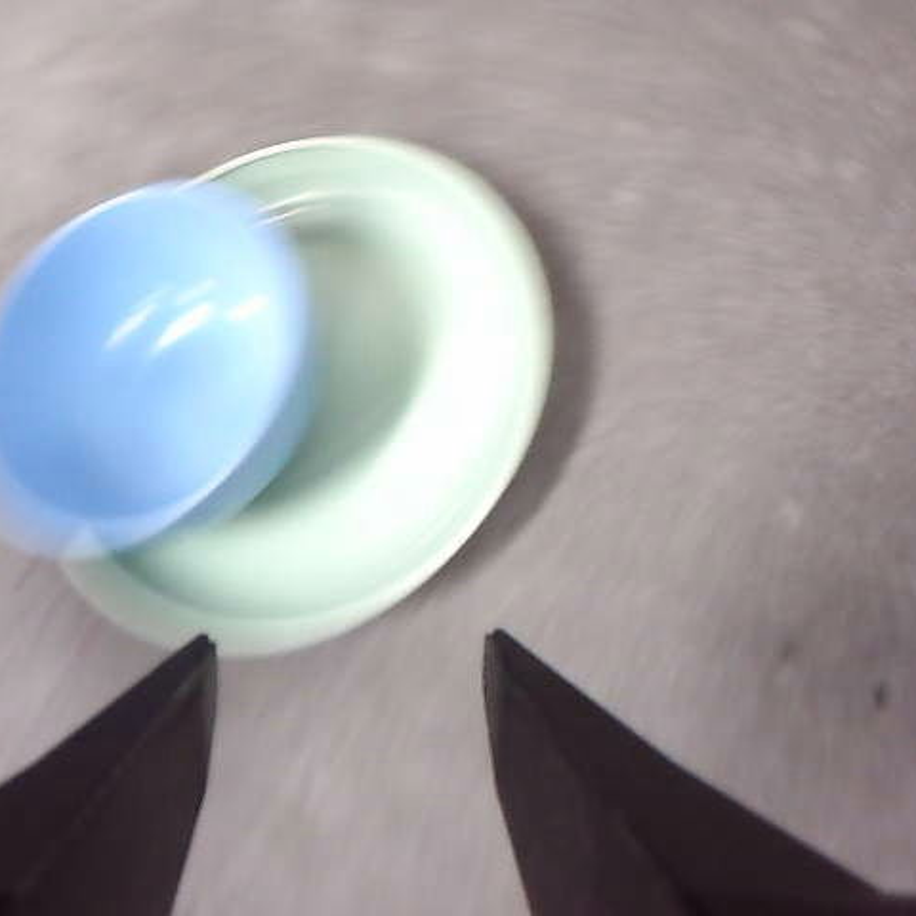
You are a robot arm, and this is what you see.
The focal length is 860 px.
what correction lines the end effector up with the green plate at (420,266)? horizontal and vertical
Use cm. 2.9 cm right and 2.0 cm up.
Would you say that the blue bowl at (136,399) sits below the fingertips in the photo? No.
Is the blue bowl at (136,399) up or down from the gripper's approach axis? It's down in the gripper's frame.
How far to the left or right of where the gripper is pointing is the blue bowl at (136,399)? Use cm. 8.5 cm left, approximately.
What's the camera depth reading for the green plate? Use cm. Its depth is about 33.2 cm.
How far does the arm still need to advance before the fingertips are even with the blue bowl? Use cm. It's 23.0 cm.
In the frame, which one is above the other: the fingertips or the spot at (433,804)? In the frame, the fingertips are above the spot at (433,804).
